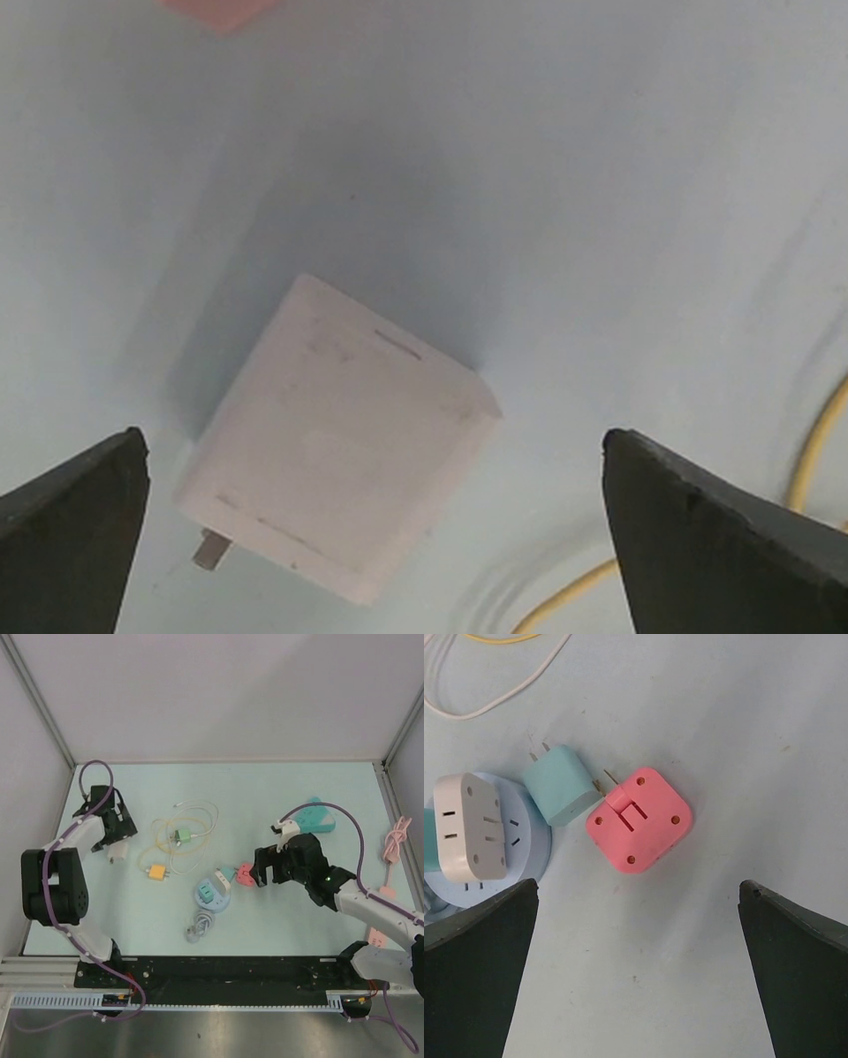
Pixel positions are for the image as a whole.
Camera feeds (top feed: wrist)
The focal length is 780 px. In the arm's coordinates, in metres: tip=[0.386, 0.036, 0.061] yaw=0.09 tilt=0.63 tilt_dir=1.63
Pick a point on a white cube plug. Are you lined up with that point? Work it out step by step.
White cube plug: at (338, 439)
Going straight down, the gripper lands at: (371, 417)
Error right in the picture ≈ -0.007 m
Error up in the picture ≈ -0.004 m
Picture right, in the arm's axes = (cos(yaw), sin(yaw)) = (cos(0.09), sin(0.09)) = (0.996, 0.090)
Picture up, in the arm's axes = (-sin(yaw), cos(yaw)) = (-0.090, 0.996)
Move = error right × picture right + error up × picture up = -0.007 × (0.996, 0.090) + (-0.004) × (-0.090, 0.996) = (-0.007, -0.005) m
Target = tip + move = (0.386, 0.036) + (-0.007, -0.005) = (0.379, 0.031) m
Distance to move = √((-0.007)² + (-0.005)²) = 0.009 m
Lined up (within 0.02 m)? 0.009 < 0.02, so yes
